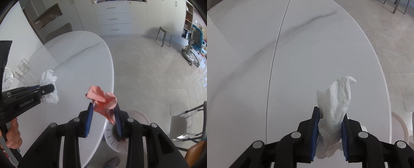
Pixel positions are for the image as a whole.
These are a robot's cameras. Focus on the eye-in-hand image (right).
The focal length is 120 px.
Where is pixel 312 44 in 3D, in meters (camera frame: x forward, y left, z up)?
(0.279, -0.004, 0.091)

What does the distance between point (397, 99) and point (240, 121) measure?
1.165 metres

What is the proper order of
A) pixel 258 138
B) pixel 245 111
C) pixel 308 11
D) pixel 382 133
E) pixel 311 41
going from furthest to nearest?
pixel 308 11 > pixel 311 41 > pixel 245 111 > pixel 258 138 > pixel 382 133

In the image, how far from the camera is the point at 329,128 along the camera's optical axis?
0.337 feet

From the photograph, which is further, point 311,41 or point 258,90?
point 311,41

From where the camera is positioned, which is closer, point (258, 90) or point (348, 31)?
point (258, 90)

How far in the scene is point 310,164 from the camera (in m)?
0.186

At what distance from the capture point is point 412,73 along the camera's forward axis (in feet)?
3.268

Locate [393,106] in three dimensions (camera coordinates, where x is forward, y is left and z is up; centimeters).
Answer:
(90.3, -71.4, -20.5)

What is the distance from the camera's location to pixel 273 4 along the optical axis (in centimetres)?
37.4

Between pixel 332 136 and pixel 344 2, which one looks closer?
pixel 332 136

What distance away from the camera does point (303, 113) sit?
222mm

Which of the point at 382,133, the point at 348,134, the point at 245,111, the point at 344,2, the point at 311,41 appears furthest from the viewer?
the point at 344,2

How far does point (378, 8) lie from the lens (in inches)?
55.86

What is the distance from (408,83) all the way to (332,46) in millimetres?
1148

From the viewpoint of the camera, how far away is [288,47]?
0.283 m

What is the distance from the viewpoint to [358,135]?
2.95 inches

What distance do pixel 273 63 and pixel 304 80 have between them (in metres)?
0.085

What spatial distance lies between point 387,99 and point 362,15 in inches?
61.65

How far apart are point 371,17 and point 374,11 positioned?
193 mm

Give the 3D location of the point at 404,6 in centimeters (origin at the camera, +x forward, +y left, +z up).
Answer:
(145.1, -164.0, 144.7)

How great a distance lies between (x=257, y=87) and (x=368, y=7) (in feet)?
6.165

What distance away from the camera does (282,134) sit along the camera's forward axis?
0.692ft
